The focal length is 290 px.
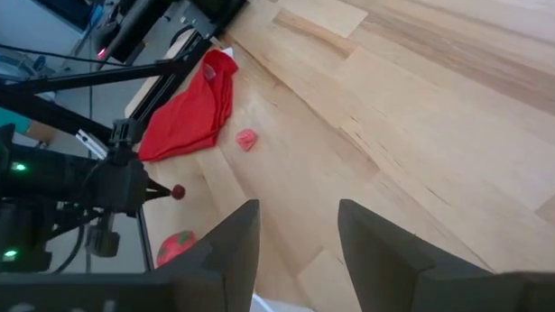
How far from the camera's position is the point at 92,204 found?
337 millimetres

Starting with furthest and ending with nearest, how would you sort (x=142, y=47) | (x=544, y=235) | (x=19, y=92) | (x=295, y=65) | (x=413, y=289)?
(x=142, y=47)
(x=19, y=92)
(x=295, y=65)
(x=544, y=235)
(x=413, y=289)

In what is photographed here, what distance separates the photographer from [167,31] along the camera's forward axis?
0.839 meters

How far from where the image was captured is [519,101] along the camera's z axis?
23.2 centimetres

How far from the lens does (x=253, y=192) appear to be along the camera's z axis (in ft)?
1.227

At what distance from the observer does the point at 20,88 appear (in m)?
0.507

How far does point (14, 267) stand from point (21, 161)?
0.104m

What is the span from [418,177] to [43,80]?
24.65 inches

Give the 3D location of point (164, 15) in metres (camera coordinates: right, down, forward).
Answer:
(-0.349, -0.434, 0.904)

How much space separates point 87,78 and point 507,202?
648 mm

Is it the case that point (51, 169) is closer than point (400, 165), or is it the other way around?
point (400, 165)

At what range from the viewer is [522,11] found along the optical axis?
0.846ft

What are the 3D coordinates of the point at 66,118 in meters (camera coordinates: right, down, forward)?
(-0.415, -0.074, 0.570)

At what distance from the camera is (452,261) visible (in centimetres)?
6.3

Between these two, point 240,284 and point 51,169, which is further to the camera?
point 51,169

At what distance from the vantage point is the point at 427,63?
0.294 meters

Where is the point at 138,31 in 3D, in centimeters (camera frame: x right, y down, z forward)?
(-42.7, -38.4, 89.6)

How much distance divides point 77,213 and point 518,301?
41.0 cm

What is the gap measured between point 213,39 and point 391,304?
61.1 centimetres

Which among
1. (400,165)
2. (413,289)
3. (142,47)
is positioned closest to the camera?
(413,289)

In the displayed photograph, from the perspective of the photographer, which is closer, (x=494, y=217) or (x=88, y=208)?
(x=494, y=217)

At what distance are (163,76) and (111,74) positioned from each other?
0.111m

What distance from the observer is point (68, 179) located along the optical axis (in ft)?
1.049
